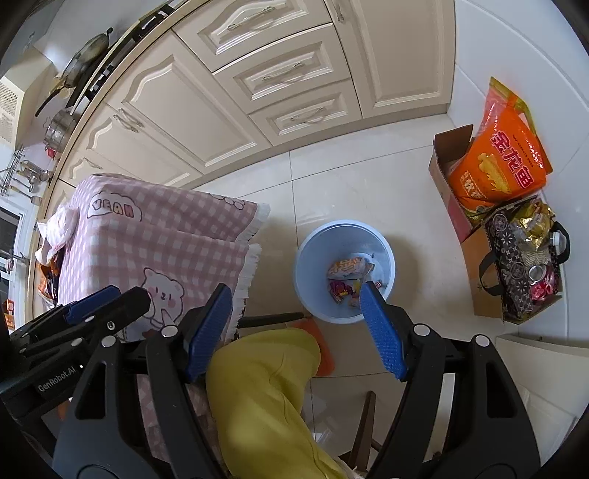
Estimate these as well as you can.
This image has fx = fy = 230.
Of the point at (109, 287) and the point at (324, 131), nearest the camera position is the point at (109, 287).
Of the point at (196, 402) and the point at (444, 289), nearest the camera position is the point at (196, 402).
Of the point at (401, 337) and the point at (124, 111), nearest the camera position is the point at (401, 337).
